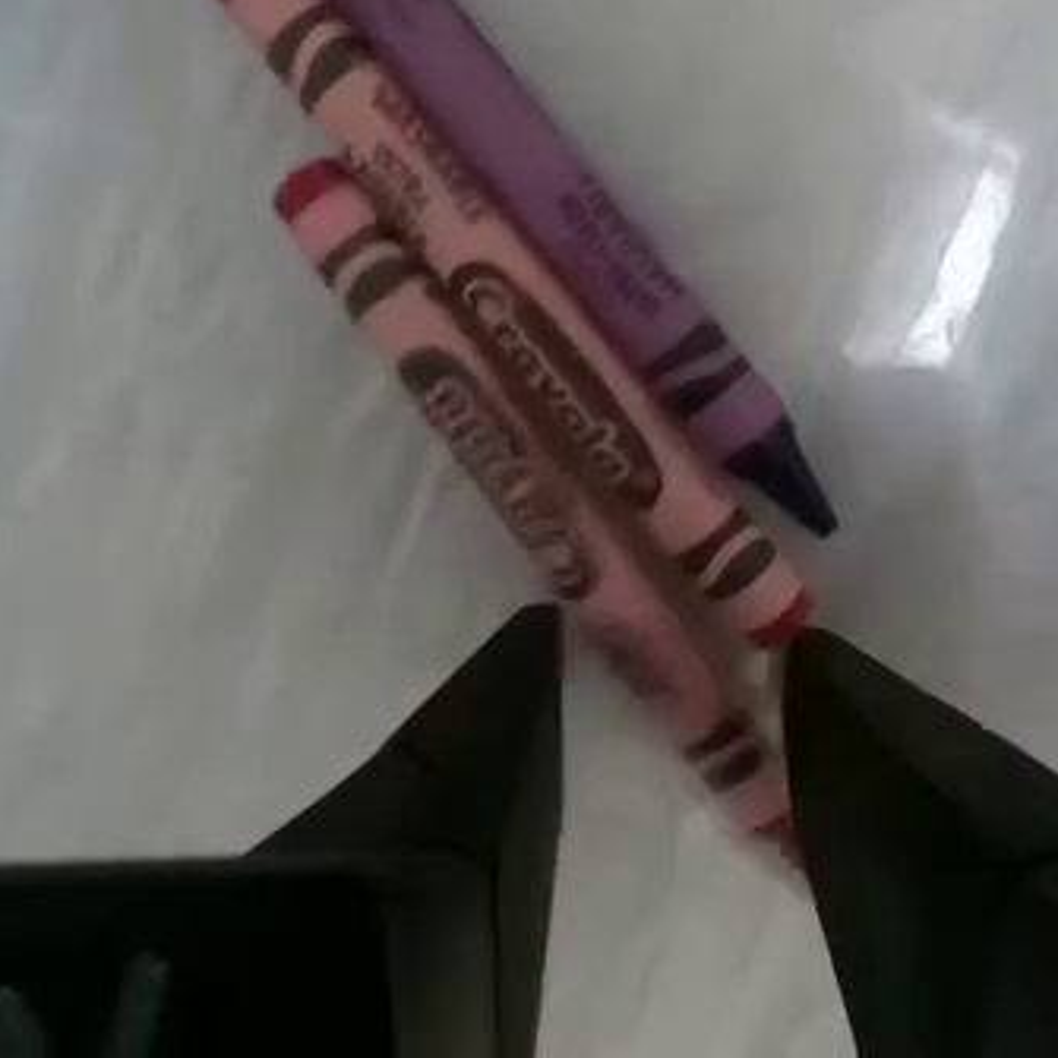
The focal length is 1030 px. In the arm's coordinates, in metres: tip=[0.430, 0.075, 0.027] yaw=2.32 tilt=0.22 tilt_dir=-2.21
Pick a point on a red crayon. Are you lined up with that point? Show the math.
Red crayon: pixel (516, 459)
Where the gripper would land: (679, 668)
Offset right in the picture ≈ -0.017 m
Offset up in the picture ≈ 0.023 m
Picture right, in the arm's axes = (cos(yaw), sin(yaw)) = (cos(2.32), sin(2.32)) = (-0.681, 0.732)
Picture up, in the arm's axes = (-sin(yaw), cos(yaw)) = (-0.732, -0.681)
Move = offset right * picture right + offset up * picture up = -0.017 * (-0.681, 0.732) + 0.023 * (-0.732, -0.681) = (-0.005, -0.028) m
New position = tip + move = (0.430, 0.075) + (-0.005, -0.028) = (0.425, 0.047) m
Length of the move = sqrt((-0.005)^2 + (-0.028)^2) = 0.028 m
Lined up (within 0.02 m)? 0.028 >= 0.02, so no
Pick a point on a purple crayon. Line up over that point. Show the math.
Purple crayon: pixel (551, 203)
Where the gripper would land: (679, 668)
Offset right in the picture ≈ -0.014 m
Offset up in the picture ≈ 0.047 m
Picture right, in the arm's axes = (cos(yaw), sin(yaw)) = (cos(2.32), sin(2.32)) = (-0.681, 0.732)
Picture up, in the arm's axes = (-sin(yaw), cos(yaw)) = (-0.732, -0.681)
Move = offset right * picture right + offset up * picture up = -0.014 * (-0.681, 0.732) + 0.047 * (-0.732, -0.681) = (-0.025, -0.042) m
New position = tip + move = (0.430, 0.075) + (-0.025, -0.042) = (0.405, 0.033) m
Length of the move = sqrt((-0.025)^2 + (-0.042)^2) = 0.049 m
Lined up before the move (within 0.02 m)? 0.049 >= 0.02, so no
